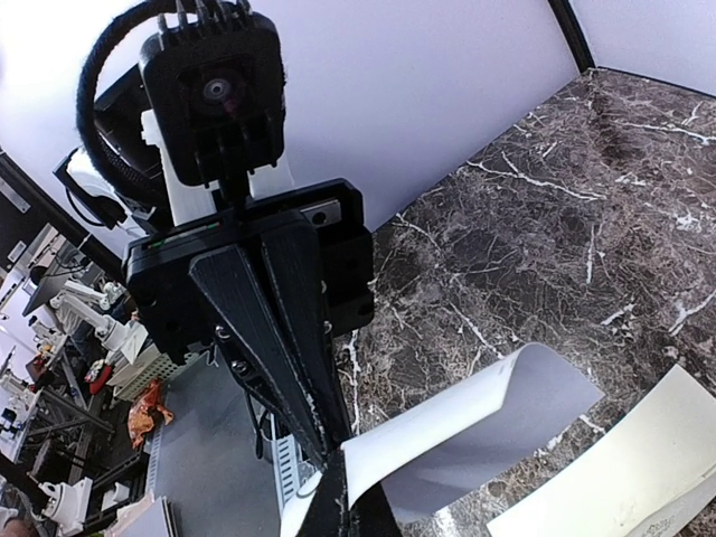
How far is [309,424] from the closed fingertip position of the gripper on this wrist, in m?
0.02

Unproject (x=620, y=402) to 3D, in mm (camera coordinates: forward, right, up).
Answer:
(262, 238, -116)

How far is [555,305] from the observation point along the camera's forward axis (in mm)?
369

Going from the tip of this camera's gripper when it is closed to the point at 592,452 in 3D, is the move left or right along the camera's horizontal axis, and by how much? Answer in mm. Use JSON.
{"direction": "right", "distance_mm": 205}

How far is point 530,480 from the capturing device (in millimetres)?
273

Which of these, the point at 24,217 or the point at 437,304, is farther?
the point at 24,217

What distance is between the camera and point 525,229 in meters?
0.47

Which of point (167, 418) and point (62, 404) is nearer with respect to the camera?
point (167, 418)

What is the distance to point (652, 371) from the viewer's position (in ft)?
0.84

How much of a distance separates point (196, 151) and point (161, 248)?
43 mm

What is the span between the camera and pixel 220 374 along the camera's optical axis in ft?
2.31

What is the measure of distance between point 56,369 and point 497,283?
3742 millimetres

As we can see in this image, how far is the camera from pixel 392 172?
694 mm

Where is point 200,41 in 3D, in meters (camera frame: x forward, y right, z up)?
(0.079, -0.036, 0.057)

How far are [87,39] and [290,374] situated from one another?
2.229ft

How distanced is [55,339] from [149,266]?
3726mm

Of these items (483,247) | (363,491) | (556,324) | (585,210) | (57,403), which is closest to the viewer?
(363,491)

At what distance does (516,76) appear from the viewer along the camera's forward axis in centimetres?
63.3

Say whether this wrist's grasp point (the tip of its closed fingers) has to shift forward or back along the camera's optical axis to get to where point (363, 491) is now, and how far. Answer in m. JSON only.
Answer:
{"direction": "back", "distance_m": 0.022}

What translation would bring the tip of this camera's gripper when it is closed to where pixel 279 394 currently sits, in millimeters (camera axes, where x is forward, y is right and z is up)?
(11, -20, 16)

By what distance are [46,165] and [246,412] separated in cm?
58.0

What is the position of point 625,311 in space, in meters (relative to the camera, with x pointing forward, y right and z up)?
(0.307, 0.274, -0.041)

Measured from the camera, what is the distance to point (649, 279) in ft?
1.01

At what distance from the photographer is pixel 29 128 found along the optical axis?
49.7 centimetres

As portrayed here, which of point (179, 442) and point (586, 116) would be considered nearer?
point (586, 116)

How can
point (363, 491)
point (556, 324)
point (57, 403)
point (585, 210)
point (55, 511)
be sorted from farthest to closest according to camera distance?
point (57, 403) → point (55, 511) → point (585, 210) → point (556, 324) → point (363, 491)

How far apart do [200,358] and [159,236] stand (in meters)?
0.74
